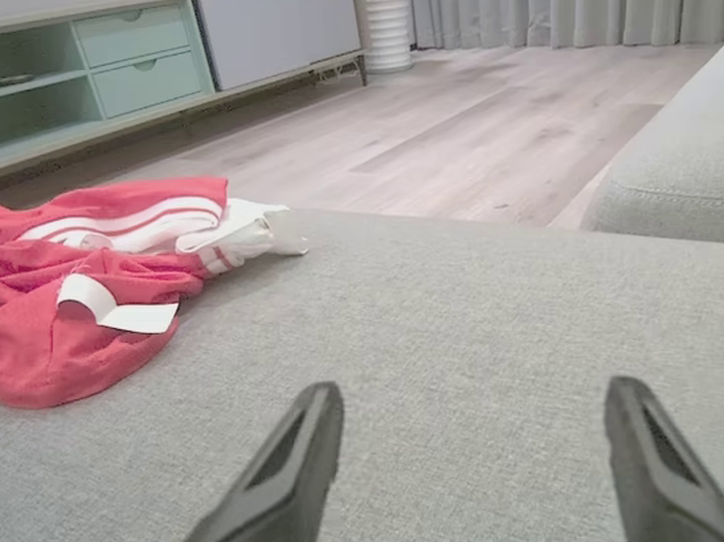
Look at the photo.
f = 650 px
Give me the range from the camera to the point at (540, 454). In m, please. Reply in plain English.
Answer:
From where the picture was taken, the point at (540, 454) is about 0.23 m away.
Please tell me whether the garment located at (44, 296) or the point at (477, 49) is farther from the camera. Reply in plain English.
Answer:
In terms of distance to the camera, between the garment located at (44, 296) and the point at (477, 49) the larger belongs to the point at (477, 49).
Is the point at (88, 106) at less than 4.8 m from the camera? Yes or no?
Answer:
Yes
What's the range from the camera to the point at (491, 333)? In m, please. Reply in plain English.
Answer:
The point at (491, 333) is at a depth of 0.32 m.
Say which is nearer to the lens: the point at (397, 308) or the point at (510, 32). Reply in plain English.
Answer:
Comparing the point at (397, 308) and the point at (510, 32), the smaller distance from the camera belongs to the point at (397, 308).
